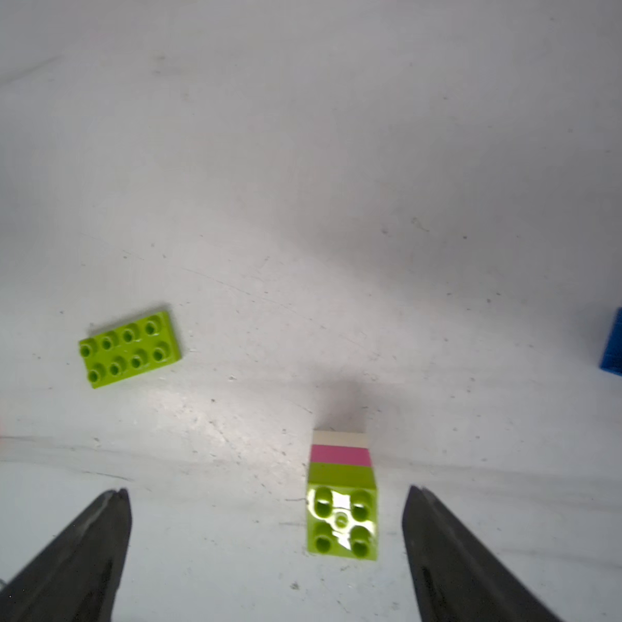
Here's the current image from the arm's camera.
<question>Which way would a fan aimed from the little lime green plastic brick near (137, 348) at the pink brick near (330, 454) push the air, left or right as seen by the camera?</question>
<answer>right</answer>
<question>If the robot finishes with the little lime green plastic brick near (137, 348) and moves on to the pink brick near (330, 454), is its sideways motion in the image to the right or left?</question>
<answer>right</answer>
